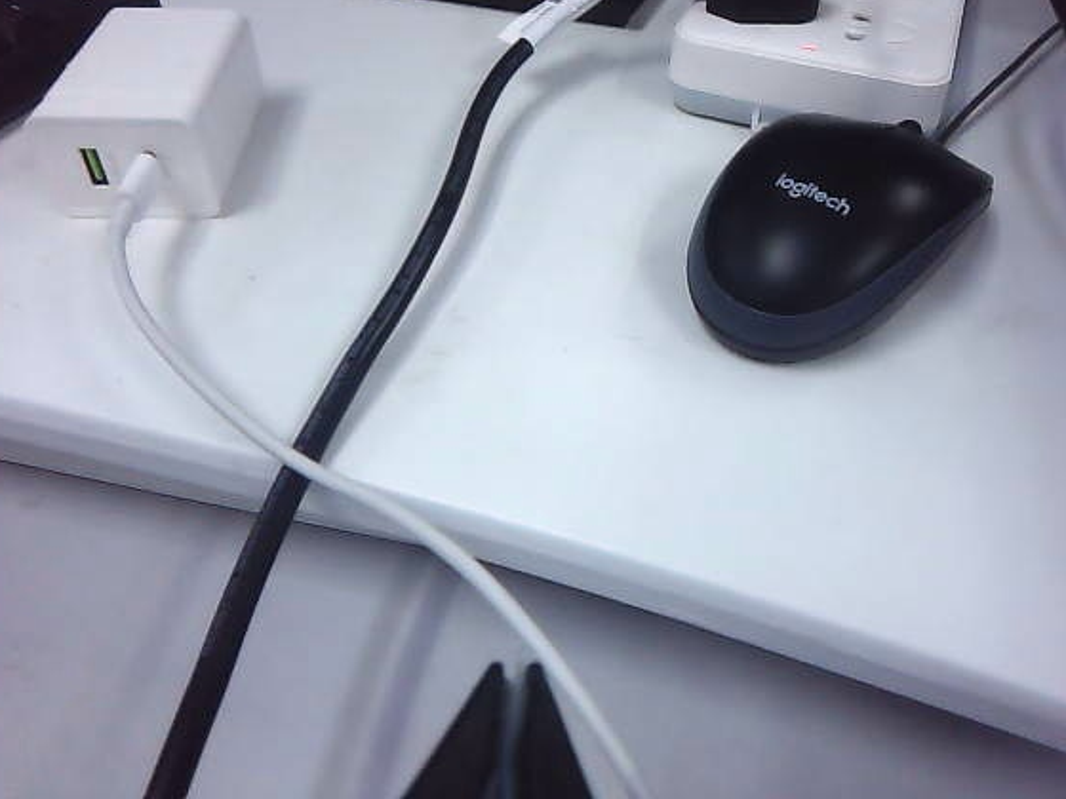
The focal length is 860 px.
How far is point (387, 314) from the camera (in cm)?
21.2
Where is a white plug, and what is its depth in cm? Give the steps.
Pixel: (160, 84)
Opposite edges: (35, 112), (256, 112)
Size in the image = 256 - 35 = 221 px
Actual size ≈ 6.5 cm
Depth = focal length × actual size / size in the image = 860 × 6.5 / 221 = 25.3 cm
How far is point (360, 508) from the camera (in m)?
0.192
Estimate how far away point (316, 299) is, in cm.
22.6
